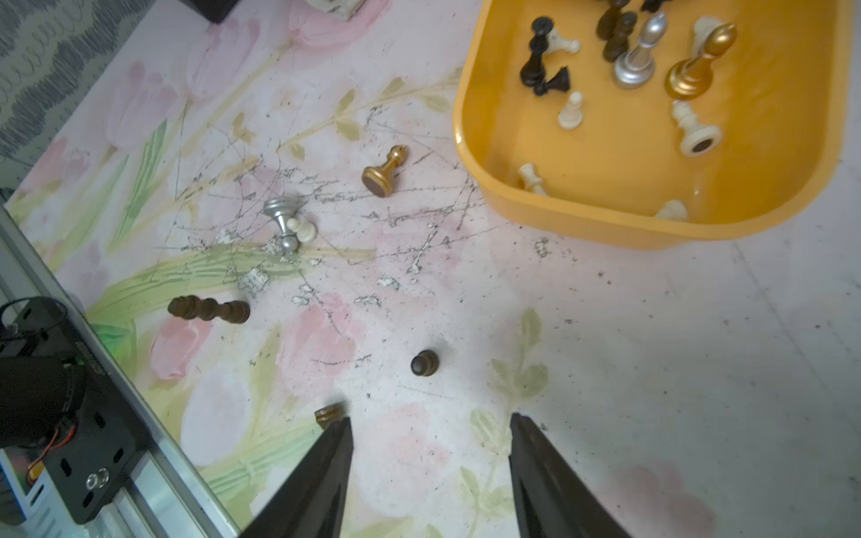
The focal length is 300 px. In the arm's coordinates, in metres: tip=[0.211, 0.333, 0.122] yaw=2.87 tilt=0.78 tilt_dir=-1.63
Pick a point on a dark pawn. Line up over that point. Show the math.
Dark pawn: at (423, 363)
Spot straight below the gripper: (460, 397)
Gap right in the picture ≈ -0.019 m
Gap up in the picture ≈ 0.020 m
Picture right, in the arm's axes = (cos(yaw), sin(yaw)) = (cos(2.87), sin(2.87)) = (-0.963, 0.268)
Picture up, in the arm's axes = (-sin(yaw), cos(yaw)) = (-0.268, -0.963)
Move = gap right · picture right + gap up · picture up = -0.019 · (-0.963, 0.268) + 0.020 · (-0.268, -0.963) = (0.013, -0.024) m
Goal = tip + move = (0.211, 0.333) + (0.013, -0.024) = (0.224, 0.309) m
Distance to move = √(0.013² + (-0.024)²) = 0.027 m
Lined up to begin with (within 0.02 m)? 0.027 ≥ 0.02, so no
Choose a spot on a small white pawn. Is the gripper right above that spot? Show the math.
Small white pawn: at (302, 229)
Spot straight below the gripper: (460, 397)
Gap right in the picture ≈ -0.121 m
Gap up in the picture ≈ 0.114 m
Picture right, in the arm's axes = (cos(yaw), sin(yaw)) = (cos(2.87), sin(2.87)) = (-0.963, 0.268)
Picture up, in the arm's axes = (-sin(yaw), cos(yaw)) = (-0.268, -0.963)
Move = gap right · picture right + gap up · picture up = -0.121 · (-0.963, 0.268) + 0.114 · (-0.268, -0.963) = (0.086, -0.142) m
Goal = tip + move = (0.211, 0.333) + (0.086, -0.142) = (0.297, 0.191) m
Distance to move = √(0.086² + (-0.142)²) = 0.166 m
Lined up (within 0.02 m)? 0.166 ≥ 0.02, so no
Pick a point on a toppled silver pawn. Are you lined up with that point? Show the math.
Toppled silver pawn: at (278, 219)
Spot straight below the gripper: (460, 397)
Gap right in the picture ≈ -0.138 m
Gap up in the picture ≈ 0.120 m
Picture right, in the arm's axes = (cos(yaw), sin(yaw)) = (cos(2.87), sin(2.87)) = (-0.963, 0.268)
Picture up, in the arm's axes = (-sin(yaw), cos(yaw)) = (-0.268, -0.963)
Move = gap right · picture right + gap up · picture up = -0.138 · (-0.963, 0.268) + 0.120 · (-0.268, -0.963) = (0.101, -0.153) m
Goal = tip + move = (0.211, 0.333) + (0.101, -0.153) = (0.312, 0.180) m
Distance to move = √(0.101² + (-0.153)²) = 0.183 m
Lined up (within 0.02 m)? 0.183 ≥ 0.02, so no
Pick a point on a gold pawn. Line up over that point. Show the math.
Gold pawn: at (385, 171)
Spot straight below the gripper: (460, 397)
Gap right in the picture ≈ -0.051 m
Gap up in the picture ≈ 0.148 m
Picture right, in the arm's axes = (cos(yaw), sin(yaw)) = (cos(2.87), sin(2.87)) = (-0.963, 0.268)
Picture up, in the arm's axes = (-sin(yaw), cos(yaw)) = (-0.268, -0.963)
Move = gap right · picture right + gap up · picture up = -0.051 · (-0.963, 0.268) + 0.148 · (-0.268, -0.963) = (0.009, -0.156) m
Goal = tip + move = (0.211, 0.333) + (0.009, -0.156) = (0.220, 0.177) m
Distance to move = √(0.009² + (-0.156)²) = 0.156 m
Lined up to begin with (within 0.02 m)? 0.156 ≥ 0.02, so no
